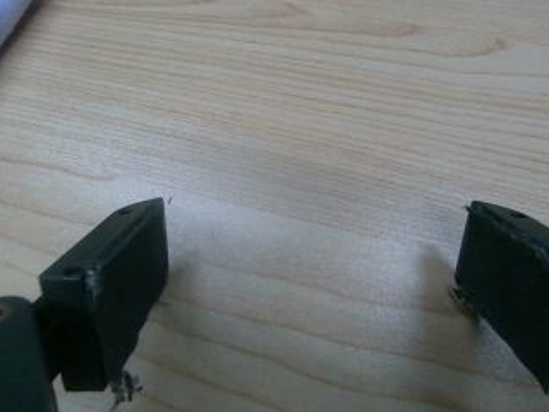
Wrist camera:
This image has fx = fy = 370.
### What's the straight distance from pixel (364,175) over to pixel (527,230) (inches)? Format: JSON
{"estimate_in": 2.0}

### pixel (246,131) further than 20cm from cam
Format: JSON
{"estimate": false}

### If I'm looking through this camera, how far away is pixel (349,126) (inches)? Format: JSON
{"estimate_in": 4.9}

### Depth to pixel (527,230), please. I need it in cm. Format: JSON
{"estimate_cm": 7.1}

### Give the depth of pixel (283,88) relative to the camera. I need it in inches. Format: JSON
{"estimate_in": 5.3}

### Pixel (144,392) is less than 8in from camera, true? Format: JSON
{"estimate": true}

